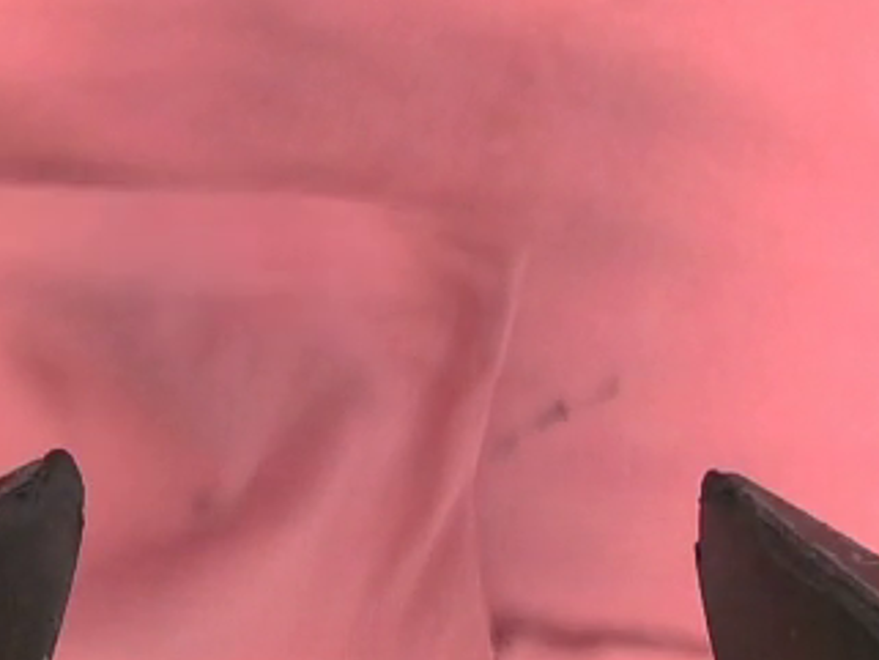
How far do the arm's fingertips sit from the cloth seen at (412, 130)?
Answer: approx. 10.0 cm
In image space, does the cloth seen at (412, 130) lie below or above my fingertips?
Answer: above
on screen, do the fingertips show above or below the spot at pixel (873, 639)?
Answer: above
